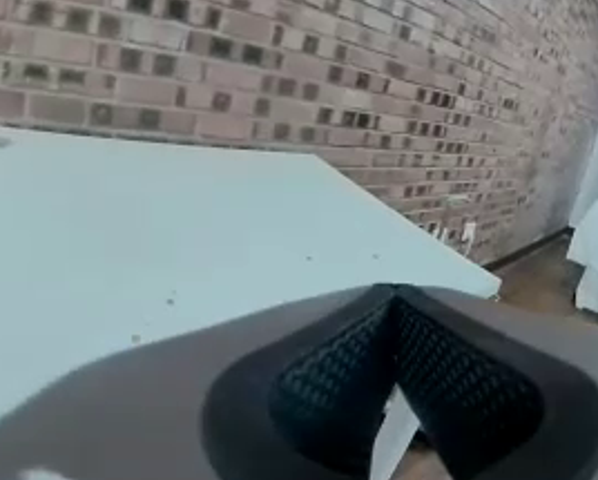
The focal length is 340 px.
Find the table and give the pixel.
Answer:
[56, 262]

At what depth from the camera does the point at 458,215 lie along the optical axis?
57.04 inches

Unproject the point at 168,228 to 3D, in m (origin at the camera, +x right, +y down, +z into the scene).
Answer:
(-0.170, -0.009, 0.454)

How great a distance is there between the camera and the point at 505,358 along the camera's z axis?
6.8 centimetres

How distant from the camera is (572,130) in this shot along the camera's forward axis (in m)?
1.812

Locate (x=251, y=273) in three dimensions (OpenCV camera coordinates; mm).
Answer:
(-55, 39, 412)

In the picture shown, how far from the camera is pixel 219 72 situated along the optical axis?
0.700 m

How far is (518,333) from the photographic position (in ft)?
0.244

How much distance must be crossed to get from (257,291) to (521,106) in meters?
1.605

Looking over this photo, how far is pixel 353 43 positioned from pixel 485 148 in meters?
0.891

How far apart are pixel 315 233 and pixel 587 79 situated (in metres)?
2.535

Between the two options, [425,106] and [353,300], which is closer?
[353,300]

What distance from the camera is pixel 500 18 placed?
970 millimetres

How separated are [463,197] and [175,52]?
1.285 m

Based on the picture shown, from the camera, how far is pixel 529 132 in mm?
1474

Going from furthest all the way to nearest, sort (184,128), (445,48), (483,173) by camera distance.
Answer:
(483,173) > (445,48) > (184,128)

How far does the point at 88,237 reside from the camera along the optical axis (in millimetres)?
393

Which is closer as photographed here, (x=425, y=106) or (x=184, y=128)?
(x=184, y=128)
